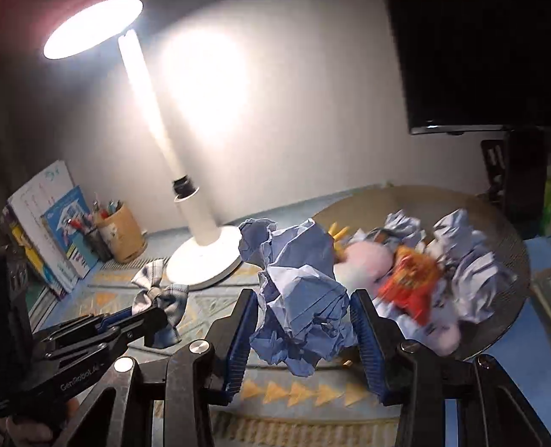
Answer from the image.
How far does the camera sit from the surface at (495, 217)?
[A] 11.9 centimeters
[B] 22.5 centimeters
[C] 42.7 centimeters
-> [B]
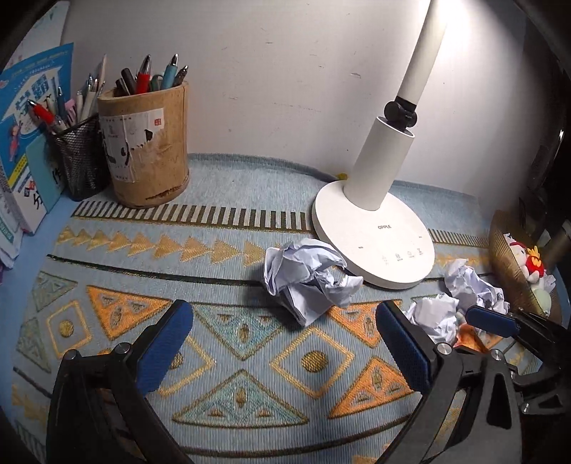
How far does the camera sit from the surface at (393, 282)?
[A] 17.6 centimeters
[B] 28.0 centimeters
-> [A]
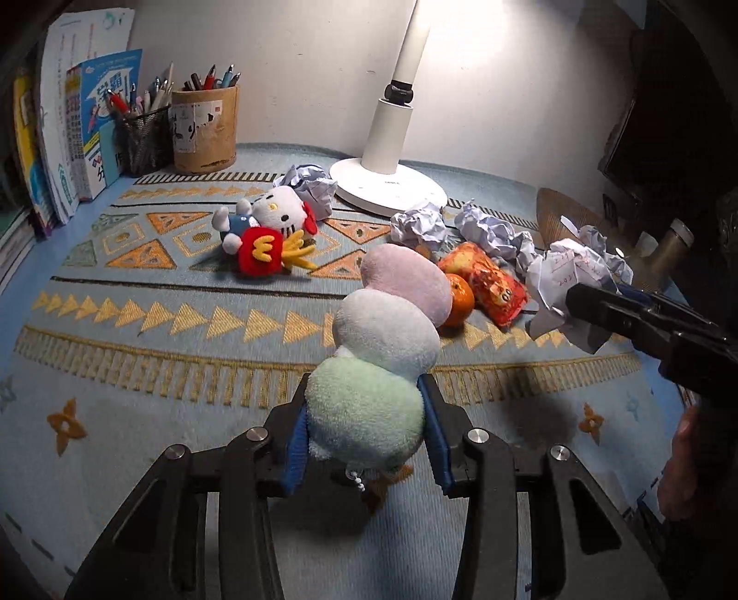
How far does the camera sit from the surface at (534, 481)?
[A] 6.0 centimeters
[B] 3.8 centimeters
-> [A]
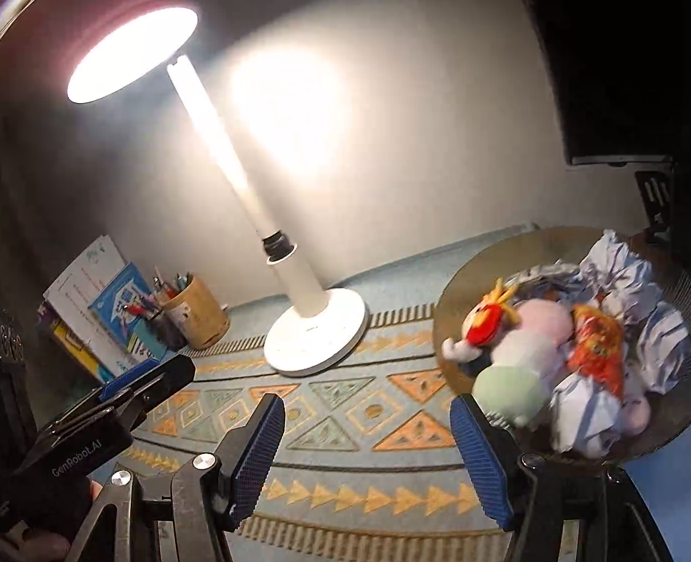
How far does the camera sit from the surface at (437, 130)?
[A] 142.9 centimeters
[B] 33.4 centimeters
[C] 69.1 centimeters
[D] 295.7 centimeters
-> [B]
